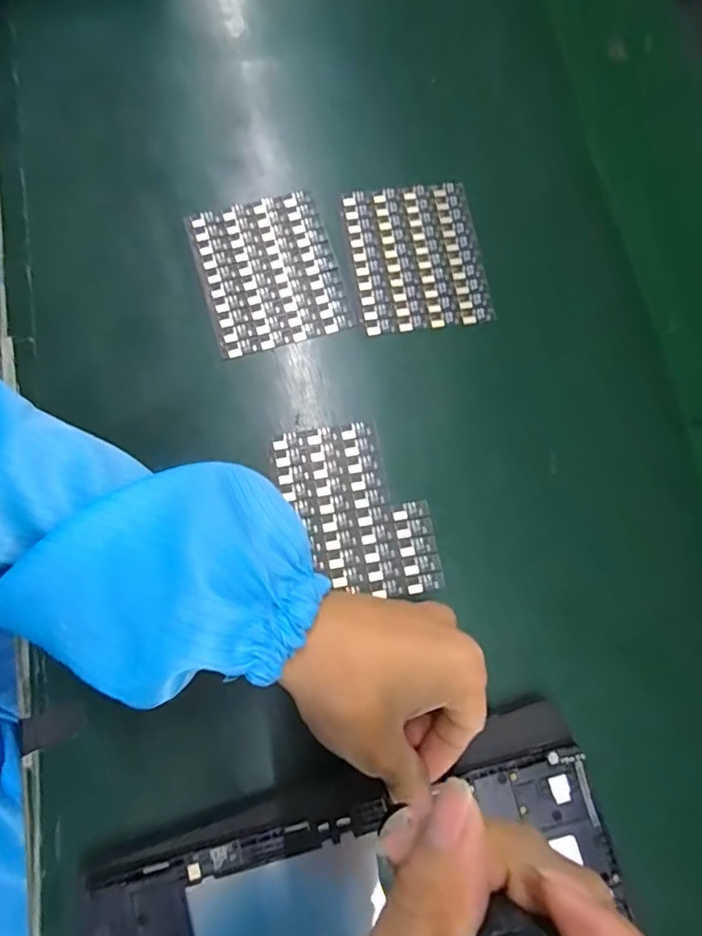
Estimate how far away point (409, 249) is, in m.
0.34
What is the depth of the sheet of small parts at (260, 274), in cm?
33.2
